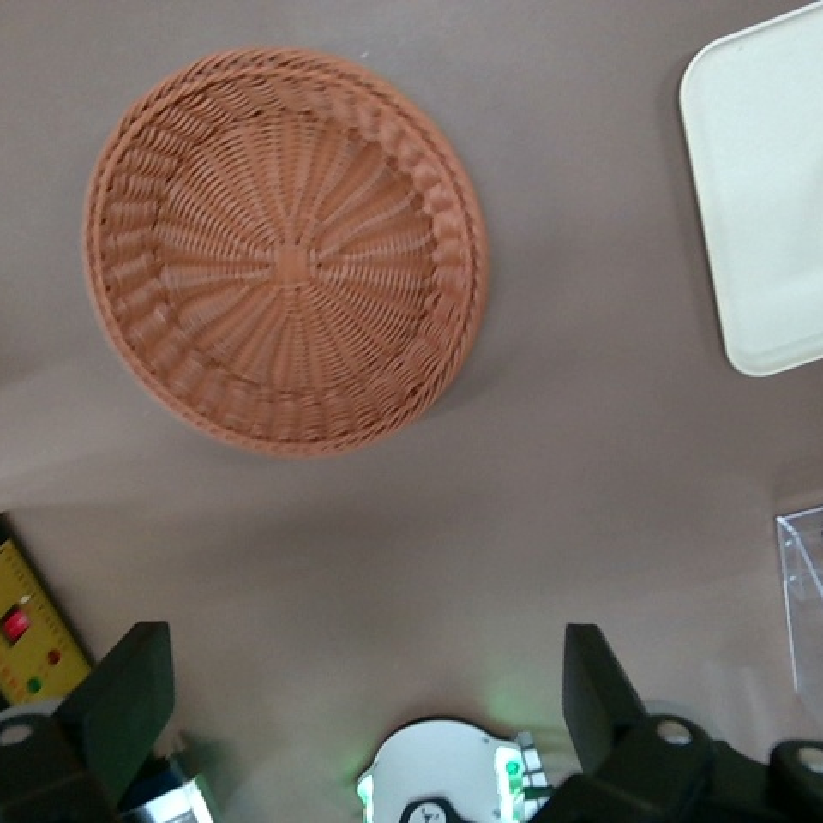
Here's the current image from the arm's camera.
Does the basket at (x=287, y=235) surpass 6 inches in width? Yes.
